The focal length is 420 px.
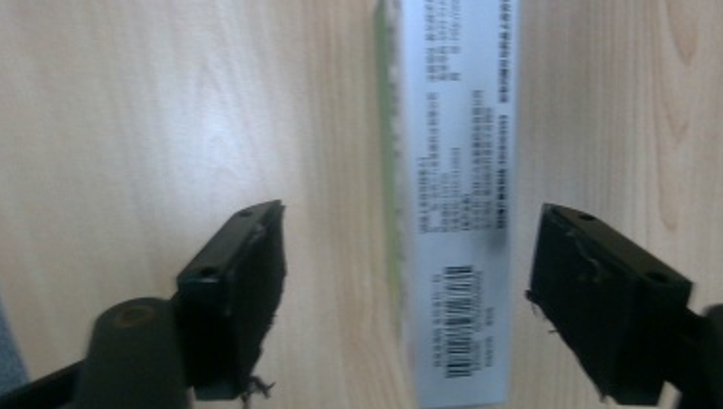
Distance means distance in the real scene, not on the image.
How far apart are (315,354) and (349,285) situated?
0.151ft

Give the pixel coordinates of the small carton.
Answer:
[455,204]

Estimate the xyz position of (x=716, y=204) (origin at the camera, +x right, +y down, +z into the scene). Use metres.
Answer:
(0.185, 0.000, 0.213)

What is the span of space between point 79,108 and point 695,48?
0.29 m

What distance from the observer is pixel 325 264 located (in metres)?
0.21

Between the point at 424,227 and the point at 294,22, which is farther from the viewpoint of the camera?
the point at 294,22

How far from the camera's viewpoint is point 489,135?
0.11 m

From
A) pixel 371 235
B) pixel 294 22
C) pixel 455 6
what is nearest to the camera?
pixel 455 6

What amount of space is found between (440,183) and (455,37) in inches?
1.41

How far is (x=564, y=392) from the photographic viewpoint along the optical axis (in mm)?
241

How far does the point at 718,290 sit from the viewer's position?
226 mm

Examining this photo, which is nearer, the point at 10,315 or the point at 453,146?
the point at 453,146

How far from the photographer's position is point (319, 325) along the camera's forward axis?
22.4 centimetres

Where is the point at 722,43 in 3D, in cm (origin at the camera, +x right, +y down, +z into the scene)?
(16.8, -7.5, 19.2)

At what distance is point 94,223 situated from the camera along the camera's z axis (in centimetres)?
20.6

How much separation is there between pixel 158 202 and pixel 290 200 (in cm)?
6.4

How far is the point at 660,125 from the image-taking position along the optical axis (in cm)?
20.1

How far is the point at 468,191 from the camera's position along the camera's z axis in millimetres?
110
